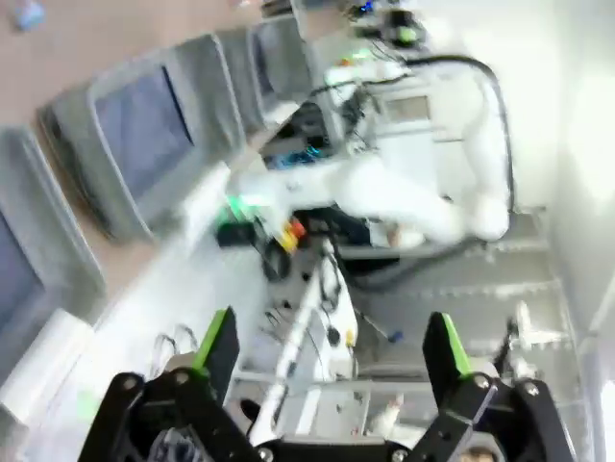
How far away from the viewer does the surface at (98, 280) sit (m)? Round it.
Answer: 0.33 m from the camera.
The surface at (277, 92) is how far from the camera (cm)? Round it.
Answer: 85 cm from the camera.
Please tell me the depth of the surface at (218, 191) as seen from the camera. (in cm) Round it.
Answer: 54 cm or so.
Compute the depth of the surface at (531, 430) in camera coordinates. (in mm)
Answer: I'd say 71 mm.
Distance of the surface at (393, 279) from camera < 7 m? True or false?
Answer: true
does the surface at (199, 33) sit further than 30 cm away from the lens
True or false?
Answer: true
